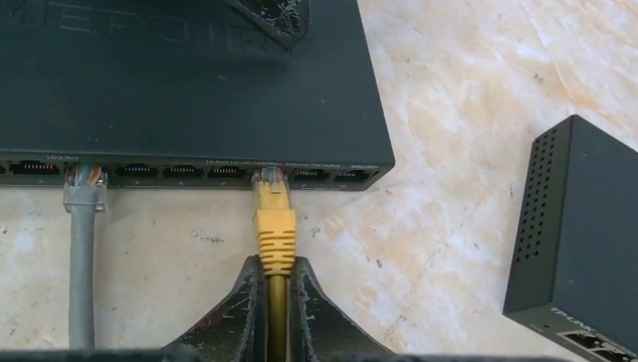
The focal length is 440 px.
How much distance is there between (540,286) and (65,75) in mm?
182

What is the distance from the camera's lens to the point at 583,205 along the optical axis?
187 mm

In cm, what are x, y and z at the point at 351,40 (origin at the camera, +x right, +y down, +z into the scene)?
(1.3, -5.6, 18.0)

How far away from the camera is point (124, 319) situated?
129mm

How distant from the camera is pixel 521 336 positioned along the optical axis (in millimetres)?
179

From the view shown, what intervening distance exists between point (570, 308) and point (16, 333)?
185mm

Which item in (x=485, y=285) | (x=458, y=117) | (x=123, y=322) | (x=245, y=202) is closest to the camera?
(x=123, y=322)

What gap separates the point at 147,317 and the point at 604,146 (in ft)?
0.686

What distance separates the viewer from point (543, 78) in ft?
0.846

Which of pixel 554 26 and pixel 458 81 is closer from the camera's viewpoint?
pixel 458 81

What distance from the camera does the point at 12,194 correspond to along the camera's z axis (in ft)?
0.435

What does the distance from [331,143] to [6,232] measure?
10.8cm

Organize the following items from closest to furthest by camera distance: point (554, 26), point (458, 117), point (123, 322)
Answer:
point (123, 322) → point (458, 117) → point (554, 26)

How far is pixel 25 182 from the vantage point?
131mm

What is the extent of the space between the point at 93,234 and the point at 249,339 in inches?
2.96

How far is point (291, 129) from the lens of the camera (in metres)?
0.151

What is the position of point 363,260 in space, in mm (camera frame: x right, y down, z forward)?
(17, 31, 168)

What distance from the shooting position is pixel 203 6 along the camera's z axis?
160mm

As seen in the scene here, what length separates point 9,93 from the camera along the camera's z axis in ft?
0.397

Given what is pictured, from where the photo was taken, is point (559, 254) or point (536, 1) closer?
point (559, 254)

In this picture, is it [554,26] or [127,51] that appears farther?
[554,26]

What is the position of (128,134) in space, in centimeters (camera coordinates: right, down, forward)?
(-5.8, -1.4, 12.9)
